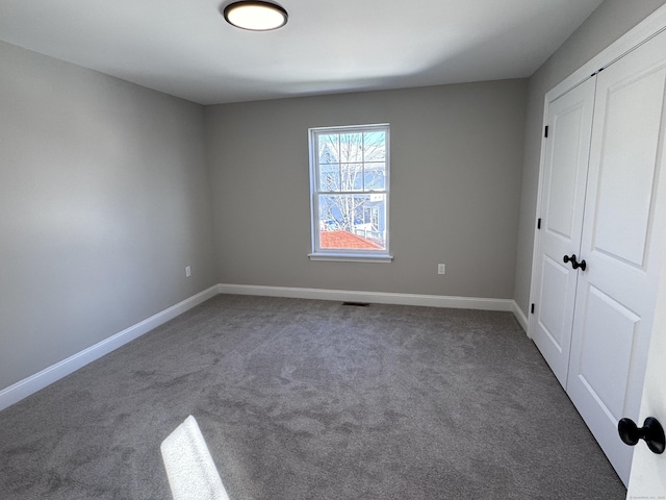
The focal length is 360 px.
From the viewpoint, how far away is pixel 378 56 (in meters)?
2.78

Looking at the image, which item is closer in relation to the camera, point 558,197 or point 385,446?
point 385,446

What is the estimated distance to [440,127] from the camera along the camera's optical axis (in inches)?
145

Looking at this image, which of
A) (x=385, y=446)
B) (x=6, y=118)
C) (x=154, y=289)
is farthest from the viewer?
(x=154, y=289)

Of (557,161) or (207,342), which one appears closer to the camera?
(557,161)

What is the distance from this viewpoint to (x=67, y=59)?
2660 millimetres

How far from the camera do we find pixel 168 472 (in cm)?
175

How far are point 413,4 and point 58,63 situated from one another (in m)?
2.55

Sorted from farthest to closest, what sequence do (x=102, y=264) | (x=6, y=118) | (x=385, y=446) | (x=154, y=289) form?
(x=154, y=289) → (x=102, y=264) → (x=6, y=118) → (x=385, y=446)

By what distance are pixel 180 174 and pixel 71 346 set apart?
1989 millimetres

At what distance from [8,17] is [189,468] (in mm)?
2639

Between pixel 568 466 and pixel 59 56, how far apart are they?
4065 mm

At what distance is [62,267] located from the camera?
8.89 feet

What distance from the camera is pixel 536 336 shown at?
3.00m

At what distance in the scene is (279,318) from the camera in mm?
3785

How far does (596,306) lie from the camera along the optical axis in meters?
1.92

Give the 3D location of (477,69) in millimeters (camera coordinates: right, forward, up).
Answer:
(1260, 3125, 1578)

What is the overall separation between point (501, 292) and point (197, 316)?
10.8ft

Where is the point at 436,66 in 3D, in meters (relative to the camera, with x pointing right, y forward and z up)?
(0.87, 3.02, 1.55)

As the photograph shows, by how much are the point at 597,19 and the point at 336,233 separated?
2.92m

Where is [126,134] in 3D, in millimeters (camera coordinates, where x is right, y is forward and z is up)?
(-1864, 3227, 1038)

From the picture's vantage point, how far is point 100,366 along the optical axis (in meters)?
2.86

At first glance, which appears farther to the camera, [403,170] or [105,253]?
[403,170]
